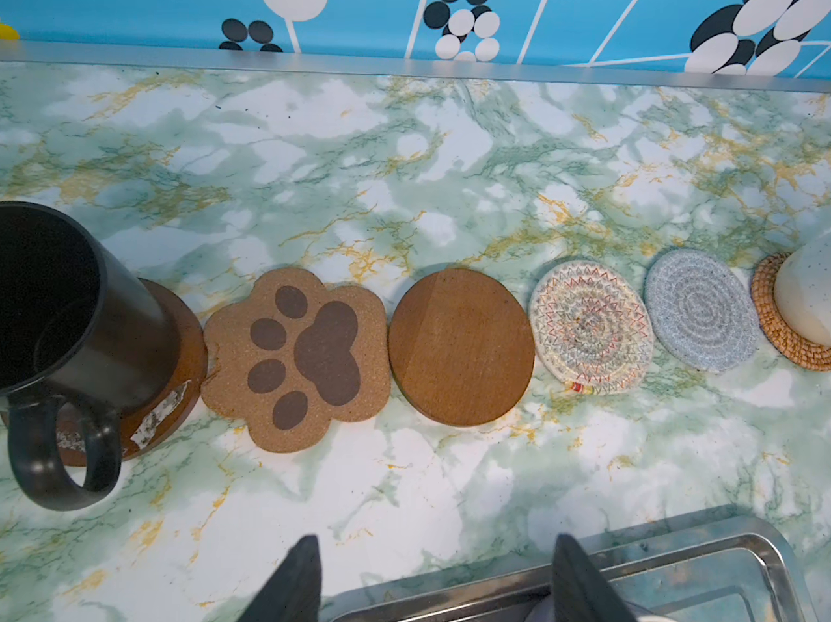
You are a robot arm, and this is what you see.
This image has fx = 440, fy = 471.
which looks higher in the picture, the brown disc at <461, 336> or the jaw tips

the brown disc at <461, 336>

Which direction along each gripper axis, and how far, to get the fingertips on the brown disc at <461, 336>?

right by 2.5 cm, down by 7.3 cm, forward by 21.7 cm

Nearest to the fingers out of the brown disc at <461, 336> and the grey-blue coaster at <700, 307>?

brown disc

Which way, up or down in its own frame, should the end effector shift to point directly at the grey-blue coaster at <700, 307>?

down

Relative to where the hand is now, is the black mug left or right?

left

